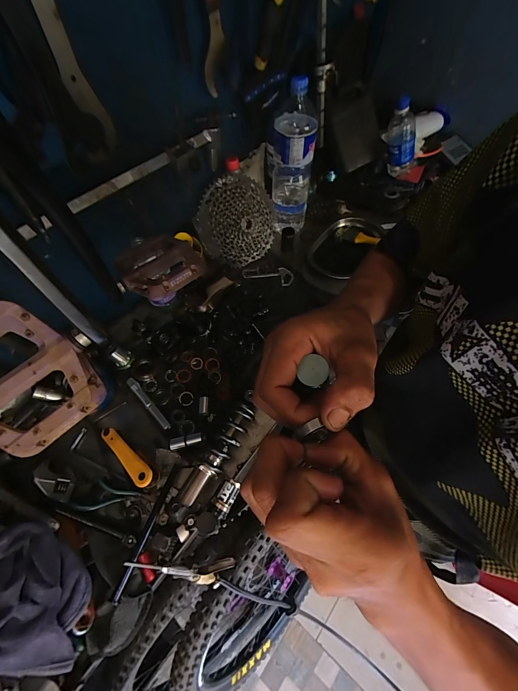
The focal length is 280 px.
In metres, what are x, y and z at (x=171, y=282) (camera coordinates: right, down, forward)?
(-0.105, -0.075, 0.331)

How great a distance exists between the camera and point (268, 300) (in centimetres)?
63.7

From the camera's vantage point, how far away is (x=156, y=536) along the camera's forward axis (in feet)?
1.359

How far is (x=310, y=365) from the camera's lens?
0.656 ft

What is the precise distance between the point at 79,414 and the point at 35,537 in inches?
10.27

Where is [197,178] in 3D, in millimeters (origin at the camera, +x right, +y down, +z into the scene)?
(-124, -337, 561)

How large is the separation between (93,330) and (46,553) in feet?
1.101

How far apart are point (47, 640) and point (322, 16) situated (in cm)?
107.4

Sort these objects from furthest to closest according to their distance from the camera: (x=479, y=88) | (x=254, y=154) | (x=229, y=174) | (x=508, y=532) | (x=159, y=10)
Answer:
1. (x=479, y=88)
2. (x=254, y=154)
3. (x=229, y=174)
4. (x=159, y=10)
5. (x=508, y=532)

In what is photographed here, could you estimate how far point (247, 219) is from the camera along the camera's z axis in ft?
2.063

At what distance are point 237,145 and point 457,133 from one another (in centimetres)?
67.3

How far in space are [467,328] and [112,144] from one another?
0.547 meters

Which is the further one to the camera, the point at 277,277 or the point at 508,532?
the point at 277,277

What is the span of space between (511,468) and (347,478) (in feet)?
0.429

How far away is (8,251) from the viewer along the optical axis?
16.5 cm

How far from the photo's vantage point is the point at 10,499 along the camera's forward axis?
391 mm

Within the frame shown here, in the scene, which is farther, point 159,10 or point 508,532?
point 159,10

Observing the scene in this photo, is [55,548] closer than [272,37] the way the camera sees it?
Yes

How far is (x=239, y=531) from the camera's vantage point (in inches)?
25.36

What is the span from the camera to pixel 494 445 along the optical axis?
21.2 cm

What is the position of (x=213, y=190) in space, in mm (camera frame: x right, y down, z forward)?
(-99, -339, 608)

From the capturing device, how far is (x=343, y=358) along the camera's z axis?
193 mm

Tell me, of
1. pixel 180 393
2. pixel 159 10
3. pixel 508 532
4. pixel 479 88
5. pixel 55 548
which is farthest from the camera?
pixel 479 88
